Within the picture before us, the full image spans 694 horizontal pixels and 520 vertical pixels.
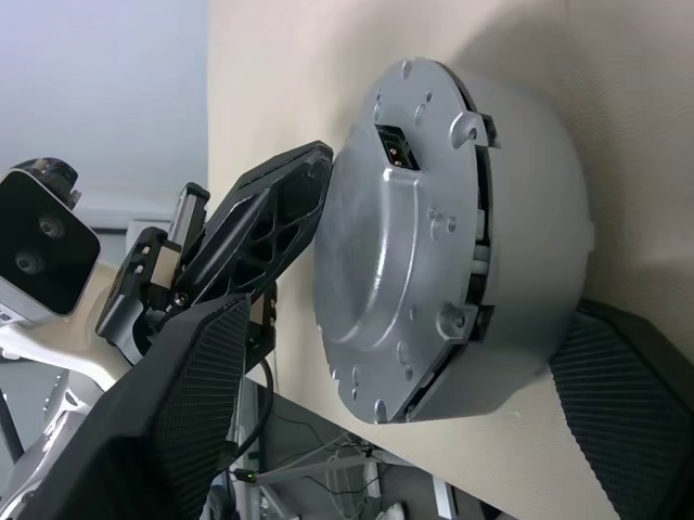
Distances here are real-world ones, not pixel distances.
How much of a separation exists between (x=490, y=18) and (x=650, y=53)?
5.1cm

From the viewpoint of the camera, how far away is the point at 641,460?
6.5 cm

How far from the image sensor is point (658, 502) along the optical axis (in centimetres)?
6.1

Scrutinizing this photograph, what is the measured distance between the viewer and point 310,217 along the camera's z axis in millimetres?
128

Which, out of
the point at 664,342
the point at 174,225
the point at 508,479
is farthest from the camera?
the point at 174,225

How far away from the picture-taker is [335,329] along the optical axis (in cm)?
11.1

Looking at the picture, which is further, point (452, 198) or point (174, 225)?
point (174, 225)

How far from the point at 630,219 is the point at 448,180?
44 mm

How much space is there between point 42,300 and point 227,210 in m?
0.07

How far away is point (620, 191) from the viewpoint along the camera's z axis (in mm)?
90

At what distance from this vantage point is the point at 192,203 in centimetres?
16.5

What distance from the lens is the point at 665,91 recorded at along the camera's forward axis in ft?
0.27

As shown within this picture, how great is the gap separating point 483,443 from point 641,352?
70mm

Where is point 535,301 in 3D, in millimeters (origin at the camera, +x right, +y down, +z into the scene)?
(34, 7, 74)

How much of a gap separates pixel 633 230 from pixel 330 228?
0.228 feet

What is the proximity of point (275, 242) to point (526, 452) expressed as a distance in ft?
0.29

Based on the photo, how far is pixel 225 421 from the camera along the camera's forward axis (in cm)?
7.9

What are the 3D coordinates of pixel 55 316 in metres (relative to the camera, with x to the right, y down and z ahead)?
(-0.090, 0.019, 0.137)

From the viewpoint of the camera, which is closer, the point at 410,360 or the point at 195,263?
the point at 410,360

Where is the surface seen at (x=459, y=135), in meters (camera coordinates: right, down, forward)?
(0.021, -0.022, 0.076)

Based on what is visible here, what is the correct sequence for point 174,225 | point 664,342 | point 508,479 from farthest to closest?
point 174,225
point 508,479
point 664,342

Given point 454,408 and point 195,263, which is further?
point 195,263

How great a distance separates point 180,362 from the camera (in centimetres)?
6.4
